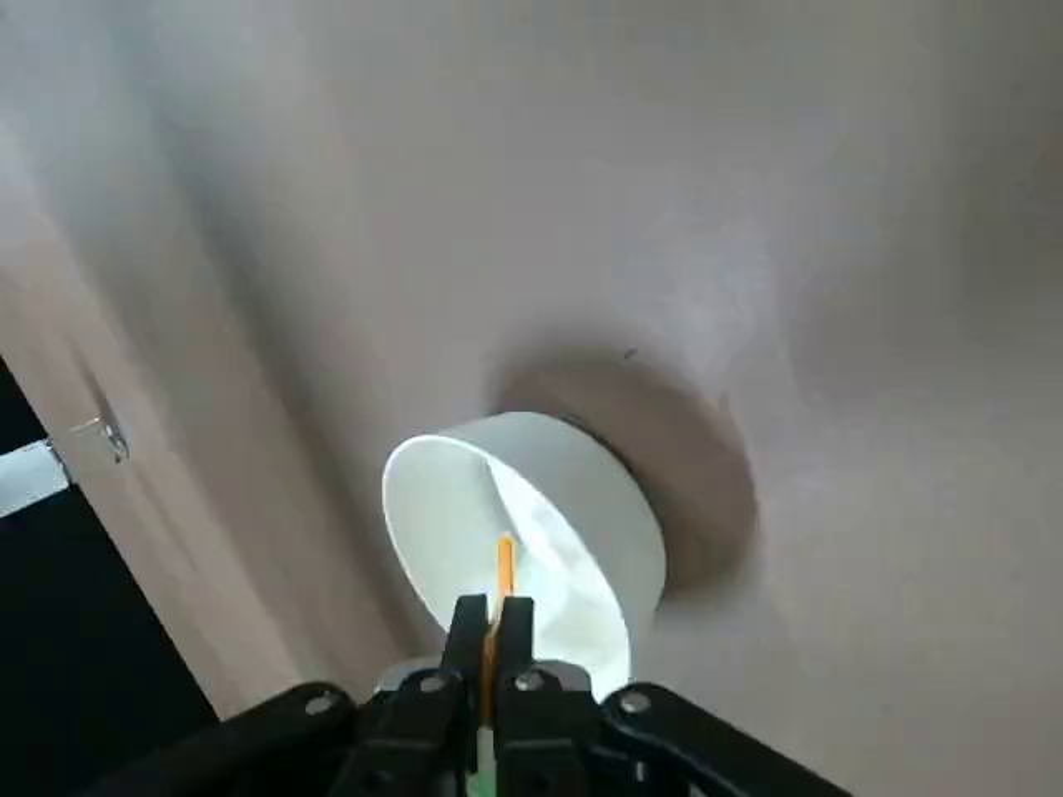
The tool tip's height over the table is 8.6 cm.
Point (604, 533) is 3.5 cm above the table.
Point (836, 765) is 0.0 cm above the table.
